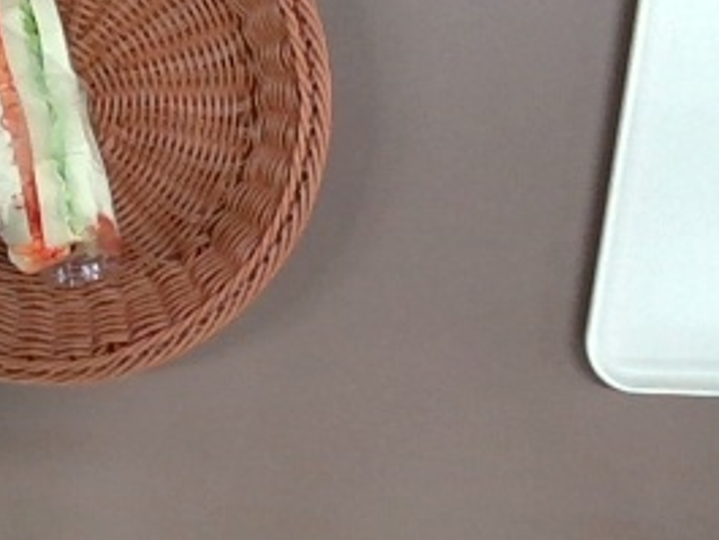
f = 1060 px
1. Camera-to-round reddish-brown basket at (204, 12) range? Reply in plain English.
That's 21.4 in.
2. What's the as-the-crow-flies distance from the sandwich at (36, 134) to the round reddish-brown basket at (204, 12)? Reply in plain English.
Roughly 4.8 in in a straight line.
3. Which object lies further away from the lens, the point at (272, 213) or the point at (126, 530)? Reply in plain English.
Probably the point at (126, 530).
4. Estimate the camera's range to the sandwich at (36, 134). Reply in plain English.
Roughly 18.7 in from the viewpoint.
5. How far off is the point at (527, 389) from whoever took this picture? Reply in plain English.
That's 25.4 in.
